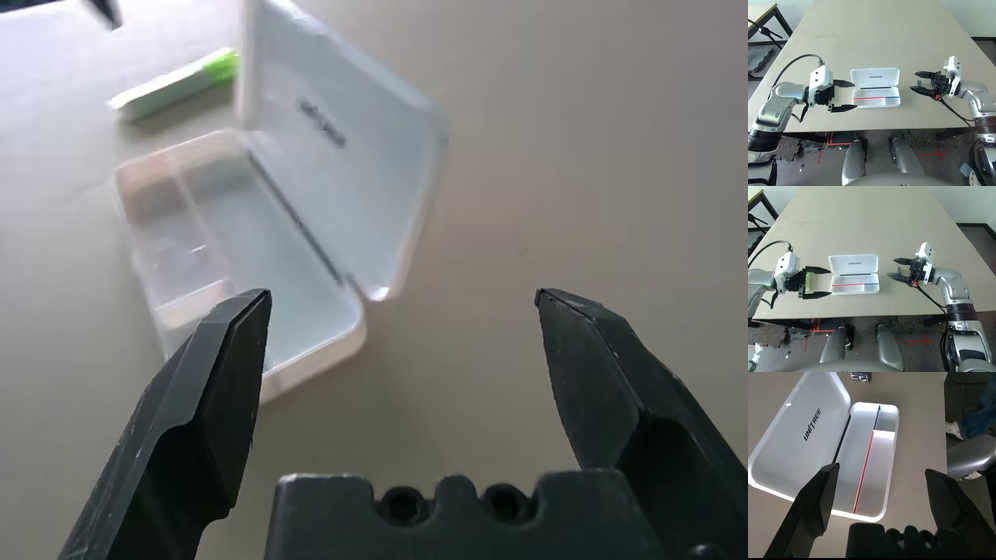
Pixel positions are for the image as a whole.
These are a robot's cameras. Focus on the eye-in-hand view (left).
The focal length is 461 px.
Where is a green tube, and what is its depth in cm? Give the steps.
Location: (176, 85)
Edges: (171, 72), (183, 101)
Size in pixels = √((183 − 171)² + (101 − 72)²) = 31 px
Real size ≈ 2.5 cm
Distance = focal length × real size ÷ size in pixels = 461 × 2.5 ÷ 31 = 37.2 cm
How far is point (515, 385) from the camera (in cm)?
19.1
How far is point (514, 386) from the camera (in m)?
0.190
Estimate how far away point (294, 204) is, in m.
0.257
